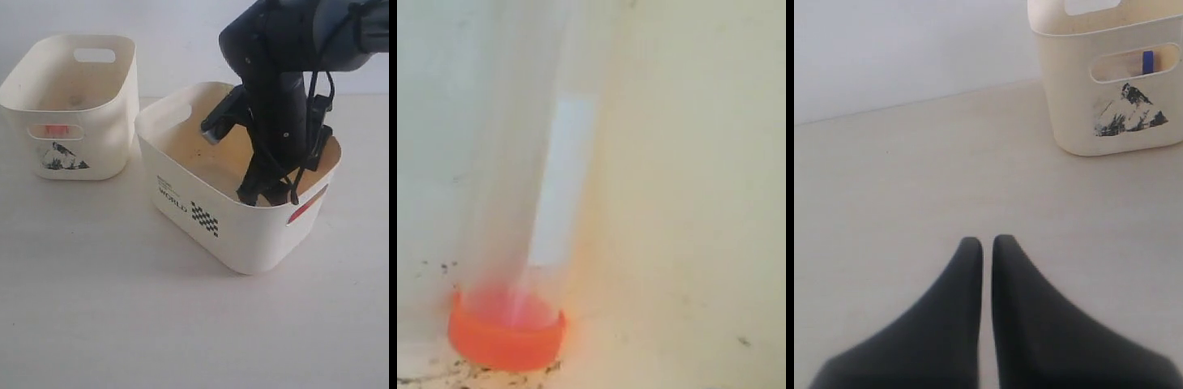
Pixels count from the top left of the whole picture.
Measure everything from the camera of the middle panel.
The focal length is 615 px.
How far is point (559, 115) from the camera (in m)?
0.174
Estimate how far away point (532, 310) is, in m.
0.198
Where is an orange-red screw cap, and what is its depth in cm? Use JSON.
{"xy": [503, 332], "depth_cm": 19.6}
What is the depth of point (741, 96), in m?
0.191
